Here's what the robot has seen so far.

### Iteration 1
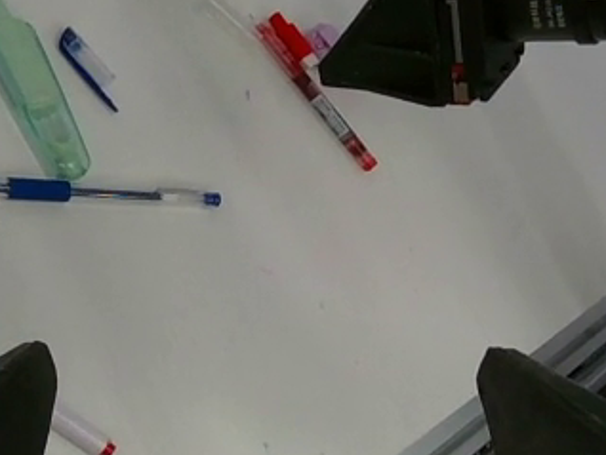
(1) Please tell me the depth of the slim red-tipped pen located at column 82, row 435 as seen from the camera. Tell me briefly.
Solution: Maybe 32.5 centimetres.

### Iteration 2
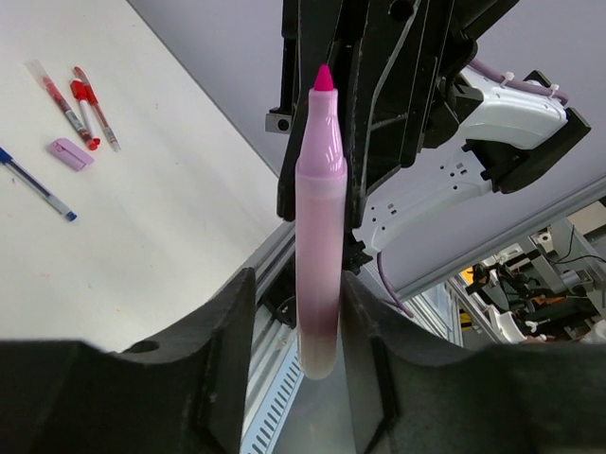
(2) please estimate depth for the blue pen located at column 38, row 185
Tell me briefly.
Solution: The camera is 38.5 centimetres from the blue pen located at column 38, row 185.
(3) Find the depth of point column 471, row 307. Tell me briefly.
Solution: Looks like 132.1 centimetres.
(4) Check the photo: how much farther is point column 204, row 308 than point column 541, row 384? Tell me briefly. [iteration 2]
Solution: About 6.6 centimetres further away.
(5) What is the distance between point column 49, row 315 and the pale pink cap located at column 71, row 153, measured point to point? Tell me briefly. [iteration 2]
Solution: It comes to 19.6 centimetres.
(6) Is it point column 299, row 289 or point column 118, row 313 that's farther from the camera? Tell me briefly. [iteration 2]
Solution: Point column 118, row 313 is the more distant one.
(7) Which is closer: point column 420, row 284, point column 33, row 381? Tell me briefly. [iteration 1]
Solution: Point column 33, row 381 is closer.
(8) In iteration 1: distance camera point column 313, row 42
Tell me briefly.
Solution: That's 48.6 centimetres.
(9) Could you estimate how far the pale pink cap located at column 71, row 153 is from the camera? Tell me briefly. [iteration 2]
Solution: That's 42.5 centimetres.
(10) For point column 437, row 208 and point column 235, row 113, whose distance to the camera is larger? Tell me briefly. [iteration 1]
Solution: Point column 437, row 208.
